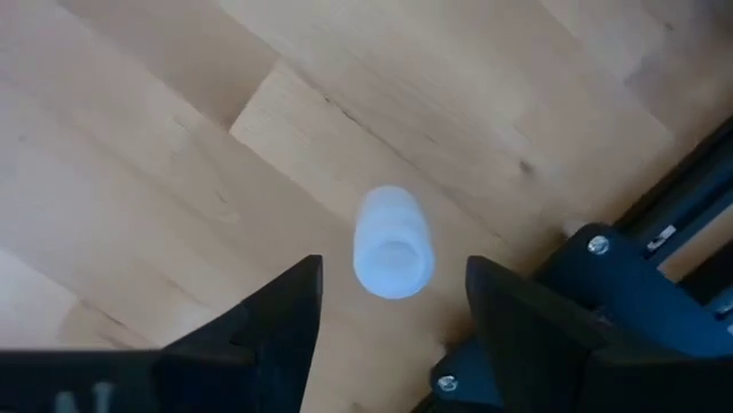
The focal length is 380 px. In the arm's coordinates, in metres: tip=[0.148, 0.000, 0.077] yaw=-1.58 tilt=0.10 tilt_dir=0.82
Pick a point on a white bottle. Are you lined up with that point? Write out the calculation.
White bottle: at (393, 248)
Spot straight below the gripper: (399, 223)
Offset right in the picture ≈ -0.002 m
Offset up in the picture ≈ -0.008 m
Picture right, in the arm's axes = (cos(yaw), sin(yaw)) = (cos(-1.58), sin(-1.58)) = (-0.009, -1.000)
Picture up, in the arm's axes = (-sin(yaw), cos(yaw)) = (1.000, -0.009)
Move = offset right * picture right + offset up * picture up = -0.002 * (-0.009, -1.000) + (-0.008) * (1.000, -0.009) = (-0.008, 0.002) m
Goal = tip + move = (0.148, 0.000) + (-0.008, 0.002) = (0.140, 0.002) m
Length of the move = sqrt((-0.008)^2 + 0.002^2) = 0.008 m
Lined up (within 0.02 m)? 0.008 < 0.02, so yes
